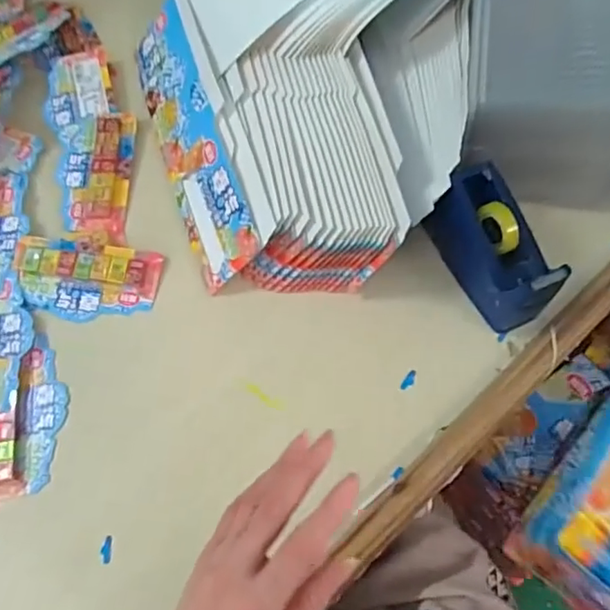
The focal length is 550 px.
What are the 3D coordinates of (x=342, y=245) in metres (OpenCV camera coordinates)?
(0.032, -0.051, 0.475)

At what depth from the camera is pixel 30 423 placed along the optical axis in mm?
490

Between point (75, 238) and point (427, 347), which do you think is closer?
point (427, 347)

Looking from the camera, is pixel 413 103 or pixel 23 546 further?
pixel 413 103

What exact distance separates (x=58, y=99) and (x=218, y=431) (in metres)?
0.422

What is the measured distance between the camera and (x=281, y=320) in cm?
51.2

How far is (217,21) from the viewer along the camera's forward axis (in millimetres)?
571

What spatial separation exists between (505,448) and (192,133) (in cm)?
49.3

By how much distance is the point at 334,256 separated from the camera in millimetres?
486

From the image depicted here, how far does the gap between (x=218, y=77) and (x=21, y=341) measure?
0.319 metres

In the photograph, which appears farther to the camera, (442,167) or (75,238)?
(75,238)

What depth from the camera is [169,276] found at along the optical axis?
0.543m

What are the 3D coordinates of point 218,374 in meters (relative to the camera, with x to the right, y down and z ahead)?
(-0.078, 0.063, 0.499)

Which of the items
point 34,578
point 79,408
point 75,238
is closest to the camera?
point 34,578

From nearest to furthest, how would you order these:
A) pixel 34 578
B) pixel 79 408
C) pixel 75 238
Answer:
pixel 34 578
pixel 79 408
pixel 75 238

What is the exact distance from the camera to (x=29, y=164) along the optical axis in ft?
1.966

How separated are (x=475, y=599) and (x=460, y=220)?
0.324 m

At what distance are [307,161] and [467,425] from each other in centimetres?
27.1

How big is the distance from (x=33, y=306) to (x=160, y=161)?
7.82 inches

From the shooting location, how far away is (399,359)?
1.647ft

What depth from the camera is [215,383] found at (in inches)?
19.53

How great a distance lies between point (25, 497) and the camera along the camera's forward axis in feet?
1.531

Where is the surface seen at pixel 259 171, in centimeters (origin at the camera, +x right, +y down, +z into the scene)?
(-4.2, -12.3, 50.8)
